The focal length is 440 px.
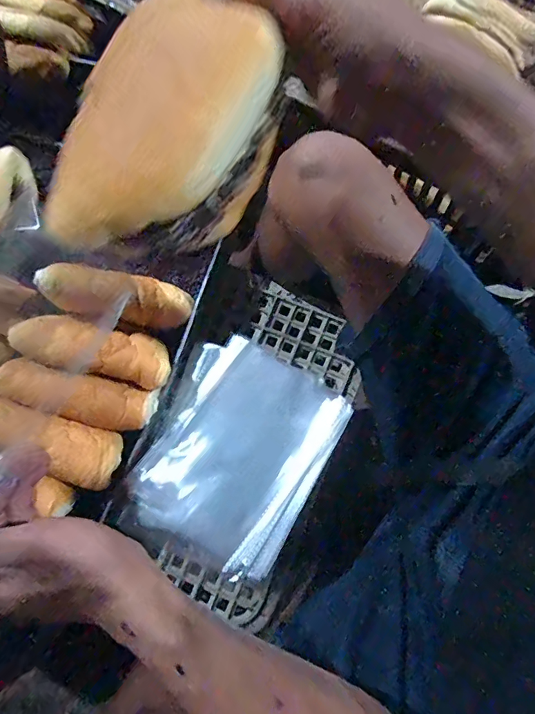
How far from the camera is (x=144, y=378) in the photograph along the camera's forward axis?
1.504 ft

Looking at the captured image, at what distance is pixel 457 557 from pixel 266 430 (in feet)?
0.76

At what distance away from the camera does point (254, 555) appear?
454 mm

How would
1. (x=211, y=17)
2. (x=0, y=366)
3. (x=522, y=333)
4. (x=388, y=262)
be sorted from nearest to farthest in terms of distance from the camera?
(x=211, y=17) < (x=522, y=333) < (x=388, y=262) < (x=0, y=366)

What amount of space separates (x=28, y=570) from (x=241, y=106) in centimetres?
24.3

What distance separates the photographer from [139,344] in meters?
0.48

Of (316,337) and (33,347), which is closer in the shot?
(33,347)

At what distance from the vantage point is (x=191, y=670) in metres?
0.23

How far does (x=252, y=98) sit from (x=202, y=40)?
0.103ft

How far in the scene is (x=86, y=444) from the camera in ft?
1.48

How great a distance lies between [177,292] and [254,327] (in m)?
0.12

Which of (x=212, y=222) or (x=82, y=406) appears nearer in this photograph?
(x=212, y=222)

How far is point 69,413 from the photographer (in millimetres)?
455

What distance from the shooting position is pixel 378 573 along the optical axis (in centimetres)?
38.7

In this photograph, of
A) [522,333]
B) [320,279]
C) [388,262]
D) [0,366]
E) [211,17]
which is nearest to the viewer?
[211,17]

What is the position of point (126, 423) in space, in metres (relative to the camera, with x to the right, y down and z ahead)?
(-0.147, 0.070, 0.466)

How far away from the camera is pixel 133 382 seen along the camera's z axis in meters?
0.46

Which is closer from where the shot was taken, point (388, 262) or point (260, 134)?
point (260, 134)

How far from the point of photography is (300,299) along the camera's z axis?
57.0 cm

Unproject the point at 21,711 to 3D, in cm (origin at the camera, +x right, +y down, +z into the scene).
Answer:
(-23.3, 33.7, 41.4)

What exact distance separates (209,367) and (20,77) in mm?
518

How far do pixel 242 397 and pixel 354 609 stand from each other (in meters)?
0.24

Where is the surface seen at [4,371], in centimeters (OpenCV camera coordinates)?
(-25.4, 1.5, 44.1)
